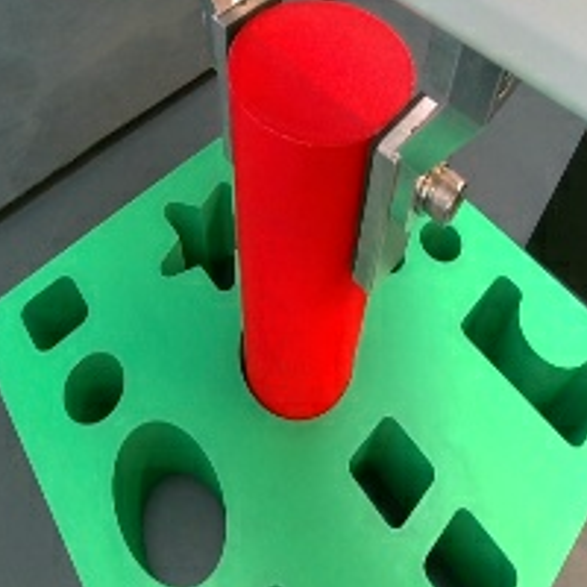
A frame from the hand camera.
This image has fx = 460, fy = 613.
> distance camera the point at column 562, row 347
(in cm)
21.8 cm
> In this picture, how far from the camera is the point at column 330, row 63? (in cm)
12.2 cm
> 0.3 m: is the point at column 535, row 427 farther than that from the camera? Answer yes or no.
no
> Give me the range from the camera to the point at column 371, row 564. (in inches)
6.8 in
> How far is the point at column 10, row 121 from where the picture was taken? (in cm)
28.8 cm
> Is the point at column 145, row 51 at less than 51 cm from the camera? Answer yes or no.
yes
